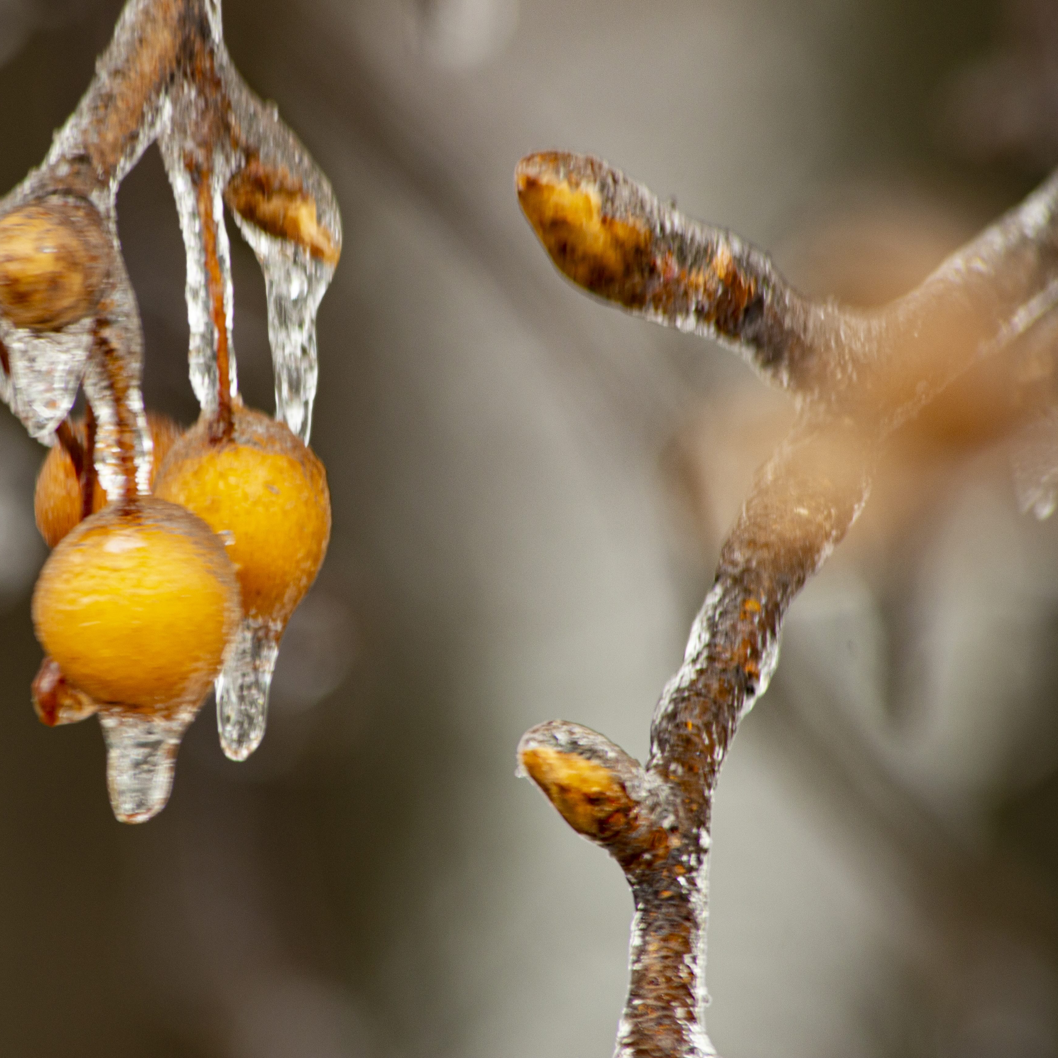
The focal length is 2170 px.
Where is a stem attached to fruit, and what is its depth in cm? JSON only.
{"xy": [217, 303], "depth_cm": 10.3}
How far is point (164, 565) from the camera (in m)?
0.10
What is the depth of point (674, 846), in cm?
9.5
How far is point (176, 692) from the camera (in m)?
0.10
